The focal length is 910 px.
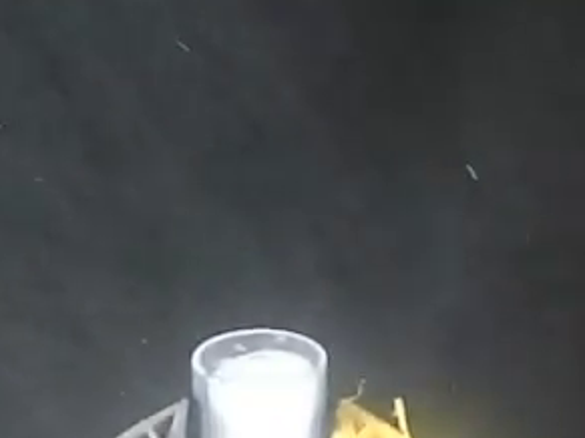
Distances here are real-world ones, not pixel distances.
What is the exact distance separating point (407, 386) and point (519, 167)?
0.214 feet

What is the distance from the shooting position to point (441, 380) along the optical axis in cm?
24.1

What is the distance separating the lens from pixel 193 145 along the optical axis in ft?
0.782

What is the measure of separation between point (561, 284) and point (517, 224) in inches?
0.77

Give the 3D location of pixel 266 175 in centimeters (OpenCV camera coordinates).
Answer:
(-0.7, -1.1, 23.7)

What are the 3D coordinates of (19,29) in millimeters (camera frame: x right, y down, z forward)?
(-69, -48, 239)

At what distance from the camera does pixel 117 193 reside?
245mm

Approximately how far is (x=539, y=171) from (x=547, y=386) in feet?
0.188

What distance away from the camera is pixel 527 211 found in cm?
22.9

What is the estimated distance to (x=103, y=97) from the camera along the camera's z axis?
9.43 inches

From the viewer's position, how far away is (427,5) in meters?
0.223

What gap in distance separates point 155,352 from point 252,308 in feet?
0.102

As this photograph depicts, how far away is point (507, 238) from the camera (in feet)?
0.758

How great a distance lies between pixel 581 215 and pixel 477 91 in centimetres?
4.1

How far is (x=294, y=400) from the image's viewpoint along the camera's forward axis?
0.125m

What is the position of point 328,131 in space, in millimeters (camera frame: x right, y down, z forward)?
(9, -22, 232)

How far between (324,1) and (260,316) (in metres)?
0.083

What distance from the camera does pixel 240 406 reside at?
4.89 inches
